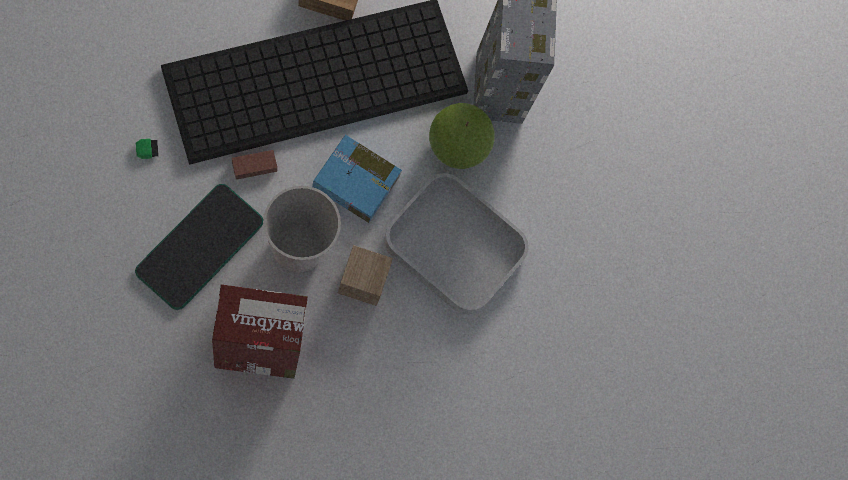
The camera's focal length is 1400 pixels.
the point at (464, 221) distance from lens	1.7 meters
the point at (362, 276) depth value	1.6 meters
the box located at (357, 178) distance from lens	1.7 meters
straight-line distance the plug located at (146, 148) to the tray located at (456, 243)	0.4 meters
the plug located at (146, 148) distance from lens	1.7 meters
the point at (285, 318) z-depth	1.5 meters
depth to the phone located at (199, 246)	1.7 meters
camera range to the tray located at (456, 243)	1.7 meters
